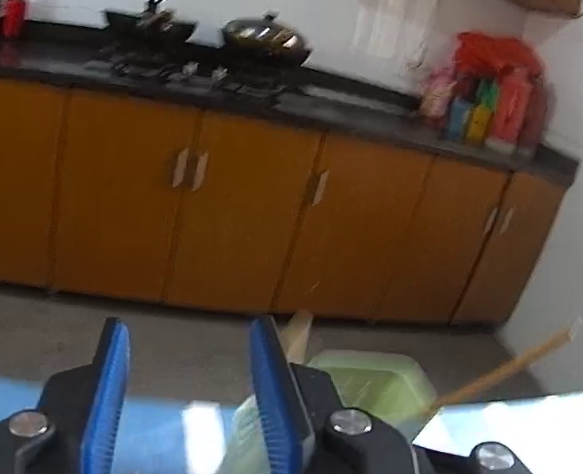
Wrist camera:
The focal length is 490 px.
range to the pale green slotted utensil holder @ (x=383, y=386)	14.1 in
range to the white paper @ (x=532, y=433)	21.7 in
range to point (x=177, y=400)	49.9 in
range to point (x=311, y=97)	66.2 in
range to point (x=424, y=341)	74.5 in
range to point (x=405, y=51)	77.0 in
